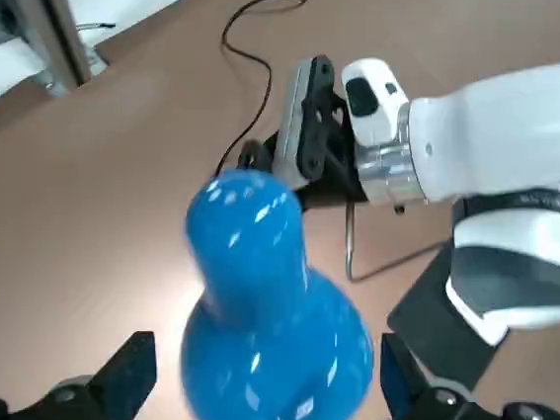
Q1. Estimate the distance from the camera to the spot at [249, 196]. Report lengths in meters. Round it. Reply in plain English.
A1. The distance between the lens and the spot at [249, 196] is 0.13 m.

Q2. Estimate the distance from the camera to the spot at [52, 301]. Report lengths in meters. Round it. Reply in plain English.
A2. The distance between the lens and the spot at [52, 301] is 0.42 m.

Q3. Estimate the distance from the camera to the lampshade at [270, 318]. Report lengths in meters. Round it. Reply in plain English.
A3. The distance between the lens and the lampshade at [270, 318] is 0.15 m.

Q4. Estimate the distance from the camera to the spot at [146, 365]. Report lengths in meters. Round it. Reply in plain English.
A4. The distance between the lens and the spot at [146, 365] is 0.13 m.

Q5. Estimate the distance from the camera to the spot at [21, 62]. Report lengths in meters. Round it. Reply in plain English.
A5. The distance between the lens and the spot at [21, 62] is 0.47 m.

Q6. Estimate the distance from the camera to the spot at [223, 27]. Report lengths in meters. Round it. Reply in plain English.
A6. The distance between the lens and the spot at [223, 27] is 0.55 m.

Q7. Compute the depth of the spot at [247, 239] in camera coordinates. Report lengths in meters. Round it. Reply in plain English.
A7. The spot at [247, 239] has a depth from the camera of 0.13 m.

